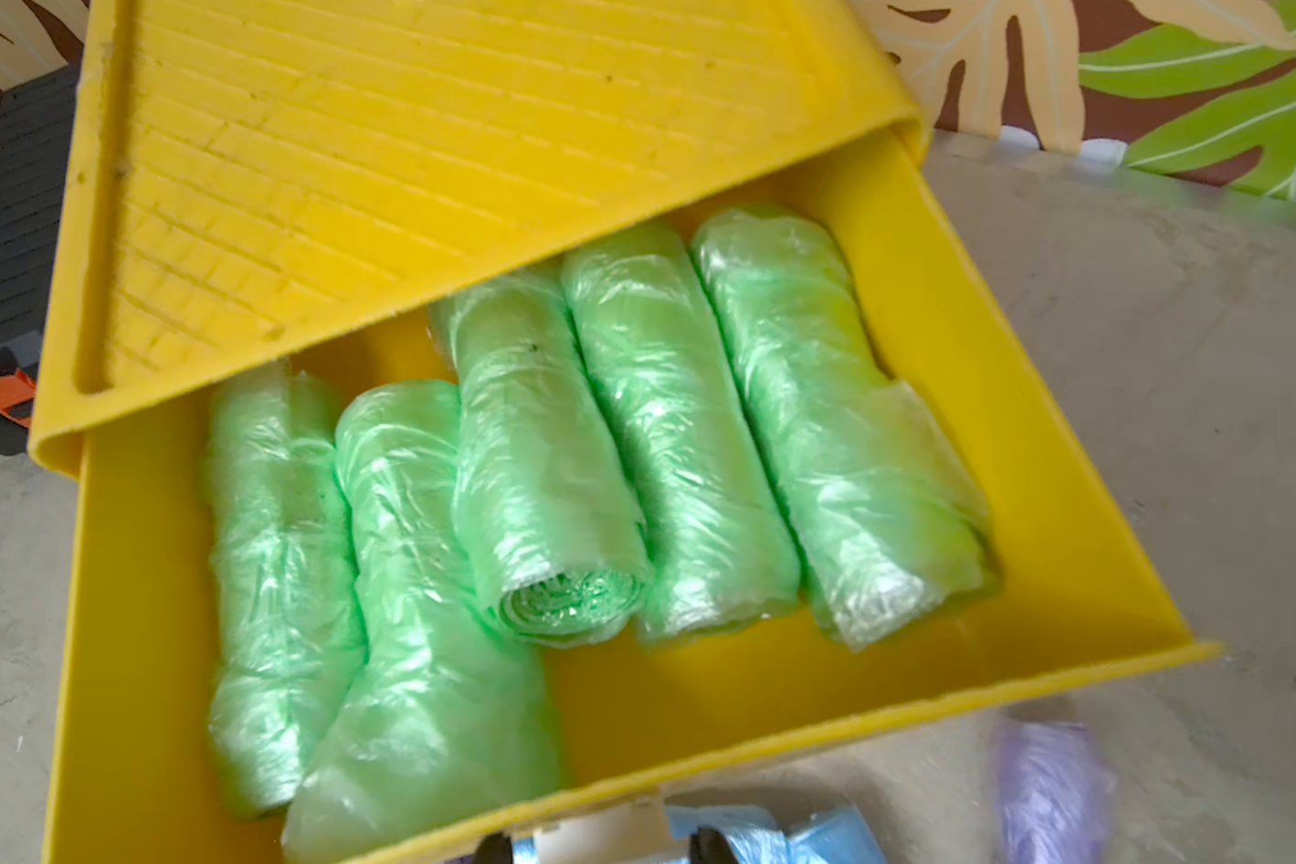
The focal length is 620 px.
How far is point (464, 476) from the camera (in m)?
0.134
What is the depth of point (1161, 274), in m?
0.327
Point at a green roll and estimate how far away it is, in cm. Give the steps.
Pixel: (877, 490)
Opposite edges: (757, 442), (911, 389)
Apparent size = √((911 - 757)² + (442 - 389)²) = 163 px
Real size ≈ 3.4 cm
Depth = focal length · real size / apparent size = 620 · 3.4 / 163 = 12.9 cm
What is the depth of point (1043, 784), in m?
0.234
